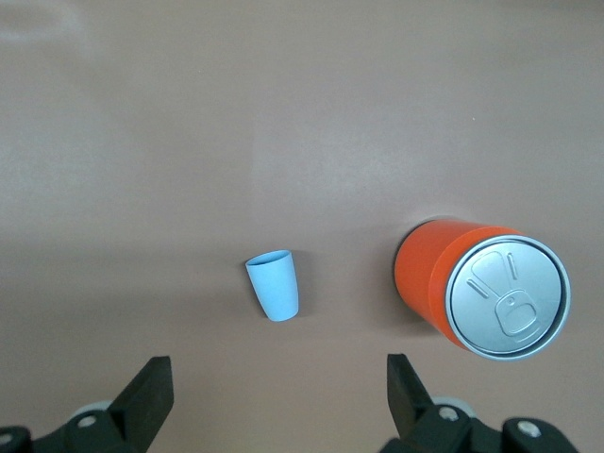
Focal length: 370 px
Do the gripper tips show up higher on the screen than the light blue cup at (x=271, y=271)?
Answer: No
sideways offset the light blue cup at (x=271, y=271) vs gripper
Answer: Left 4 centimetres
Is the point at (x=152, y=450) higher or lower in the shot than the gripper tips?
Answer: Lower
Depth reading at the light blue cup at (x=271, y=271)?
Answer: Approx. 59 centimetres
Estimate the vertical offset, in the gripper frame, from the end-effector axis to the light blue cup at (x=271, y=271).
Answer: Down 6 centimetres
